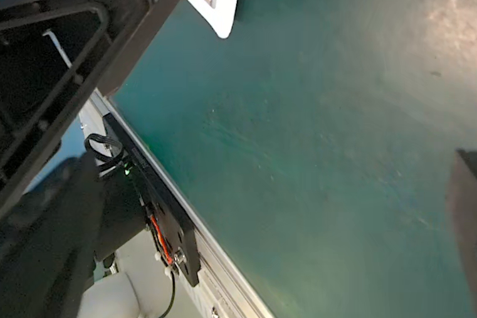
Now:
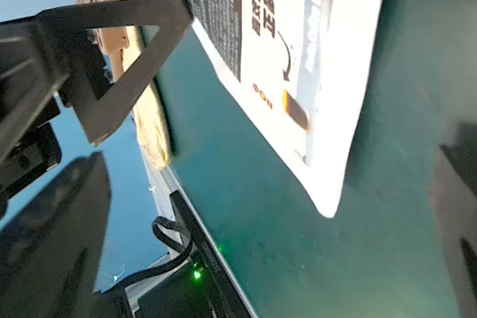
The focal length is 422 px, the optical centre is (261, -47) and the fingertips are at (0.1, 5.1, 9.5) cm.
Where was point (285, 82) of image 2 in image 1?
out of view
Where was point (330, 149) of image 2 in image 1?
out of view
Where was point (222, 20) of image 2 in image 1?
out of view
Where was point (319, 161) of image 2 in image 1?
[221, 1]
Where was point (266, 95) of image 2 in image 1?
out of view
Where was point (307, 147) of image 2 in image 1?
out of view
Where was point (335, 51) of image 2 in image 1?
out of view
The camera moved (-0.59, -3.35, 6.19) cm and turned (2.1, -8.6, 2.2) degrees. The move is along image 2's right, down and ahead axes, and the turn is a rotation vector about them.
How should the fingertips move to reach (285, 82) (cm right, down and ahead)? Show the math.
Match in image 1: out of view, so can't triangulate
Depth by eye: about 13.6 cm
Right of the camera: about 0.8 cm
Down from the camera: about 3.9 cm
From the fingertips = (right, down, depth) - fingertips = (0.8, 3.9, 13.6) - (0.1, 5.1, 9.5) = (0.7, -1.2, 4.1) cm
If I closed now, would that point be between the fingertips? no
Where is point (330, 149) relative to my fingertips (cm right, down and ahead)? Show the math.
Match in image 1: out of view, so can't triangulate
Depth by eye: about 12.7 cm
Right of the camera: about 2.1 cm
Down from the camera: about 5.5 cm
From the fingertips = (right, down, depth) - fingertips = (2.1, 5.5, 12.7) - (0.1, 5.1, 9.5) = (2.0, 0.4, 3.2) cm
If I closed now, would that point be between the fingertips? no
